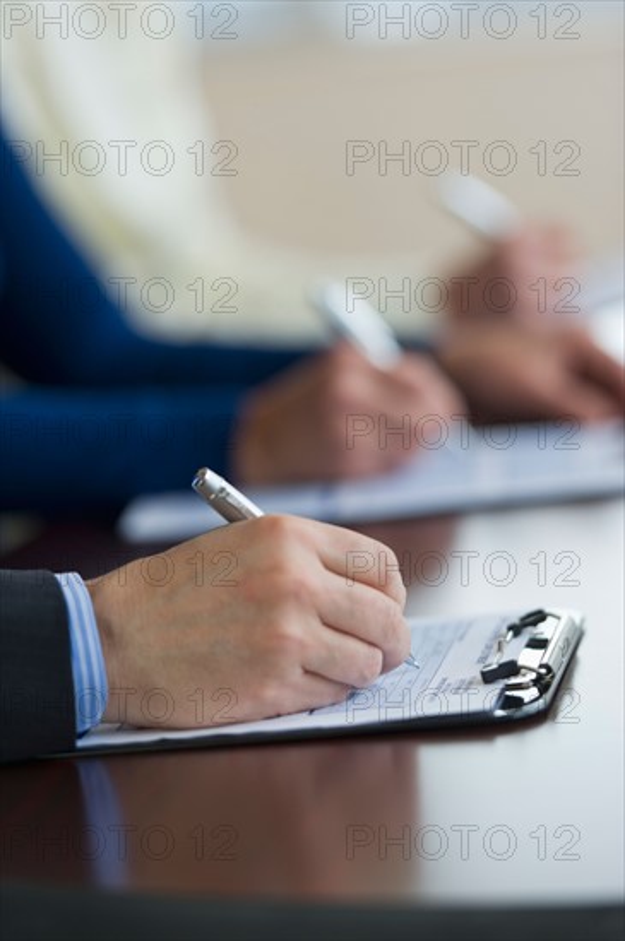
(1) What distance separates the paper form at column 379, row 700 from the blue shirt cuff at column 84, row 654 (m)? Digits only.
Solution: 0.109
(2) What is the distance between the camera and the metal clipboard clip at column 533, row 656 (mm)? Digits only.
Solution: 898
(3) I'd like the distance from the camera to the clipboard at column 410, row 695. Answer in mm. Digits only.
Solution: 882
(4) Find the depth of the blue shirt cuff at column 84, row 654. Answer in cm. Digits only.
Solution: 87.3
